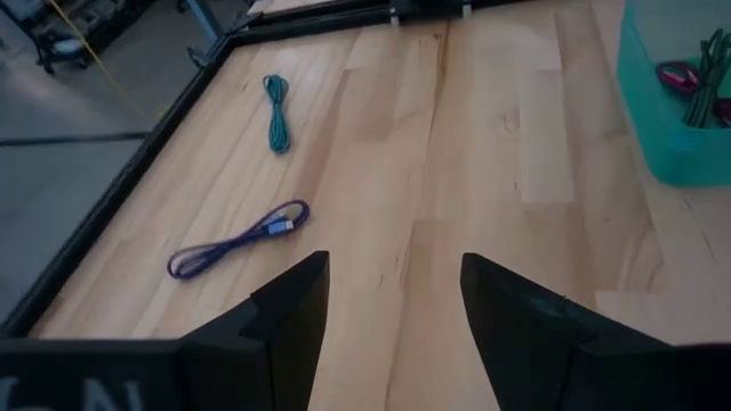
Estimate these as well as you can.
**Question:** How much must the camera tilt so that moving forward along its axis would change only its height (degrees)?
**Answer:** 41

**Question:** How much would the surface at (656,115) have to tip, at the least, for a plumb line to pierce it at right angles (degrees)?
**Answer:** 83

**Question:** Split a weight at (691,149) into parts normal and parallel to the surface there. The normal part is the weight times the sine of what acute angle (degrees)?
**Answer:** 3

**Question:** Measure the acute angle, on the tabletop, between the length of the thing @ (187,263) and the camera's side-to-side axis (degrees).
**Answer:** 16

